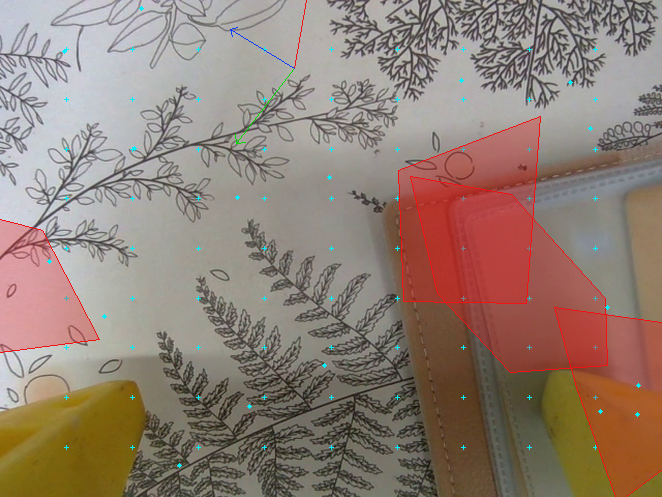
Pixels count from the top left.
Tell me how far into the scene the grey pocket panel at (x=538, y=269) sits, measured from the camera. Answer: 9.5 cm.
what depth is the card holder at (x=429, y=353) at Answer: 10.0 cm.
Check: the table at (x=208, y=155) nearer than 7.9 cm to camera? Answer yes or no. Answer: No.
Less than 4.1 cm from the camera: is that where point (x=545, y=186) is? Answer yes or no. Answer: No.
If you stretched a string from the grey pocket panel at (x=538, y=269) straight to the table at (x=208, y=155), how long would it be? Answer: 8.7 cm.
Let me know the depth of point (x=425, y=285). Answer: 9.7 cm.
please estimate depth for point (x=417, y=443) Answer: 10.4 cm.
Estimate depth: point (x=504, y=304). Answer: 9.5 cm.
